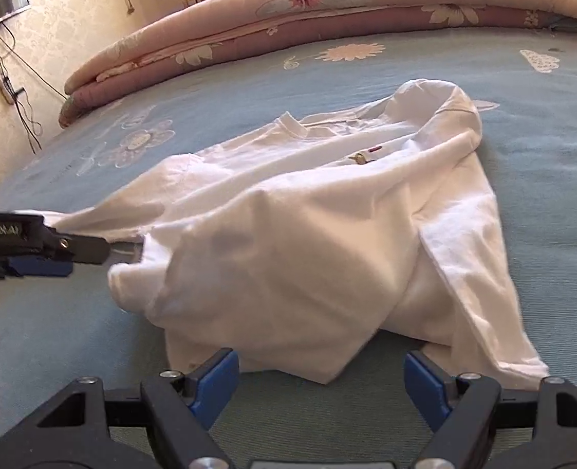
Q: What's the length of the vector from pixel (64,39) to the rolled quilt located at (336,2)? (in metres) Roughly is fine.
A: The distance of pixel (64,39) from the rolled quilt located at (336,2) is about 1.77 meters.
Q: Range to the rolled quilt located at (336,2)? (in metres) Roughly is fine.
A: In camera coordinates, the rolled quilt located at (336,2) has a depth of 0.83 meters.
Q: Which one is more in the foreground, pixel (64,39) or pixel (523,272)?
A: Comparing pixel (64,39) and pixel (523,272), the smaller distance from the camera belongs to pixel (523,272).
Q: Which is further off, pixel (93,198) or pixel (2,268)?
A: Between pixel (93,198) and pixel (2,268), the more distant from the lens is pixel (93,198).
